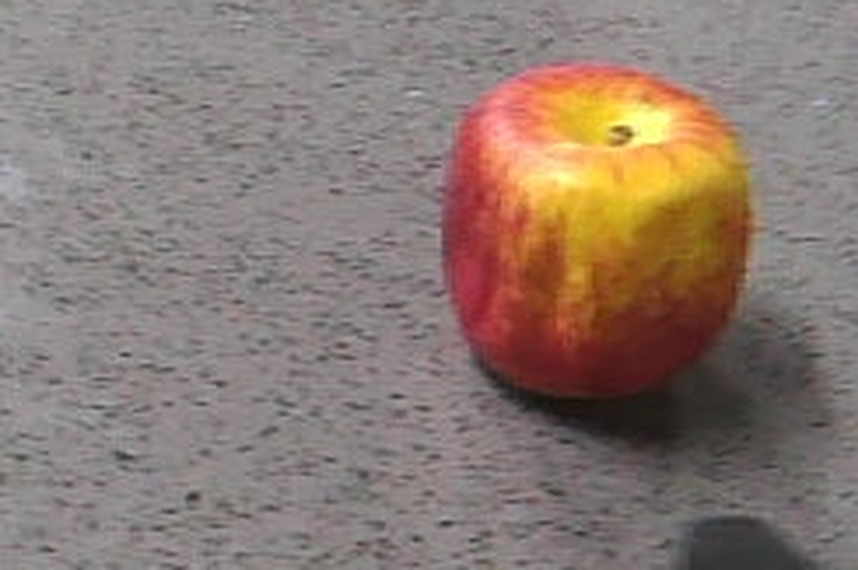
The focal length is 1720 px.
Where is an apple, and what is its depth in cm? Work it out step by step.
Location: (600, 183)
Opposite edges: (597, 64), (597, 396)
Apparent span = 396 - 64 = 332 px
Real span ≈ 7.8 cm
Depth = focal length × real span / apparent span = 1720 × 7.8 / 332 = 40.4 cm
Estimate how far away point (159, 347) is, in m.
0.408
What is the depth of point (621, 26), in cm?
55.3
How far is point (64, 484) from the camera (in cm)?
37.1
